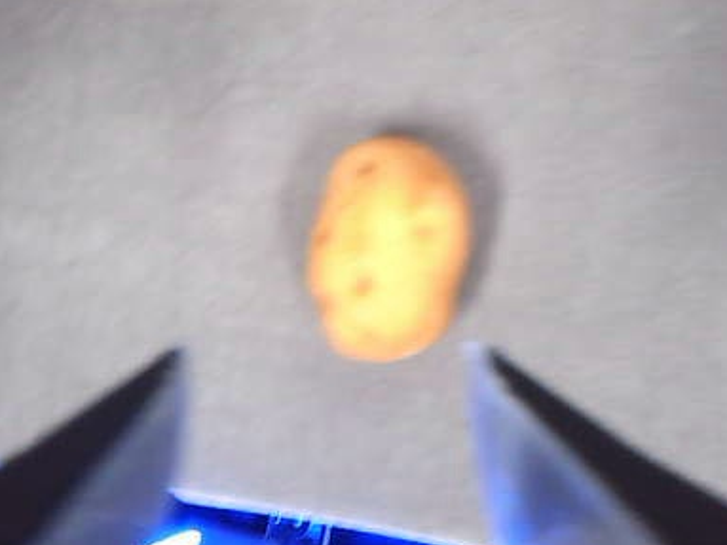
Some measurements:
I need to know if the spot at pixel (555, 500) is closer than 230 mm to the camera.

Yep.

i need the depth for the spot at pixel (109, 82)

425 mm.

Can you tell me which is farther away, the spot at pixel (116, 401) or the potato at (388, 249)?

The potato at (388, 249).

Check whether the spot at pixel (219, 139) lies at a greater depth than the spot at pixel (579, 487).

Yep.

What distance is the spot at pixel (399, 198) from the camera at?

335 mm.

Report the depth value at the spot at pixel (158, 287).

415 mm.

